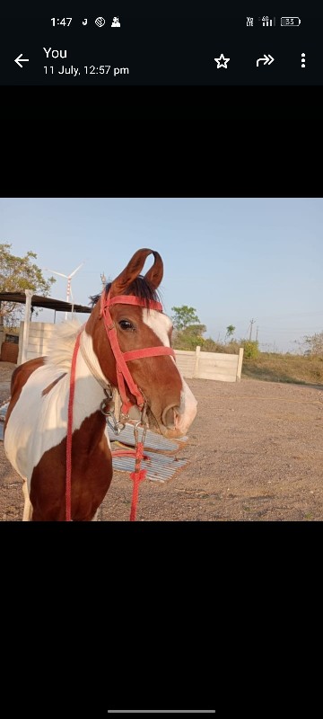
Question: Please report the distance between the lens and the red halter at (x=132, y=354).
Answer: Approximately 1.70 meters.

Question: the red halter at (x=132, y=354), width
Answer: About 0.23 meters, judging by the image.

